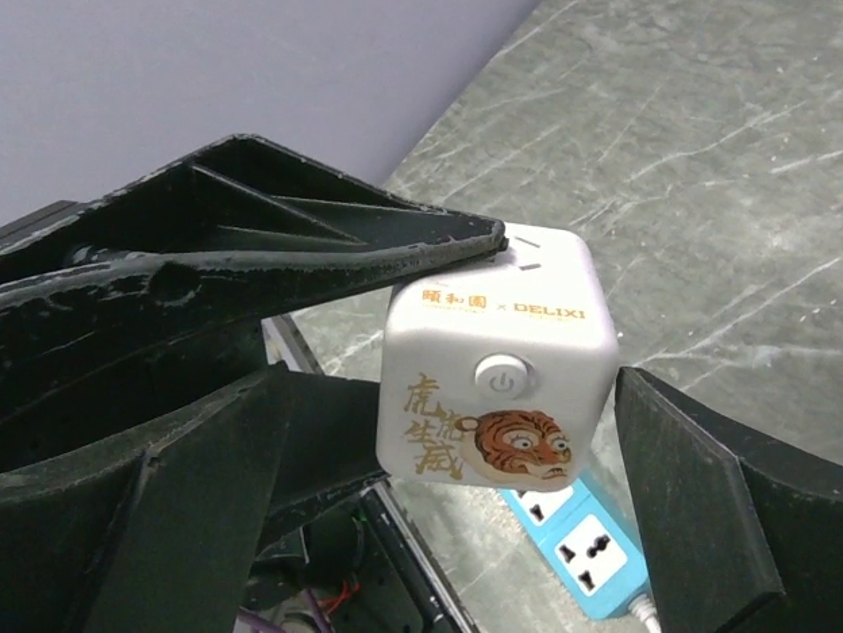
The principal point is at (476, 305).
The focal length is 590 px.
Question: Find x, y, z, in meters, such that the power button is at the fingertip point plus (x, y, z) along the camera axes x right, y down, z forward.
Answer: (0.011, -0.003, -0.015)

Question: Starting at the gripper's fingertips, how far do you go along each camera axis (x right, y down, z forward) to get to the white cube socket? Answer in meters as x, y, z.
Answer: (0.011, -0.012, -0.017)

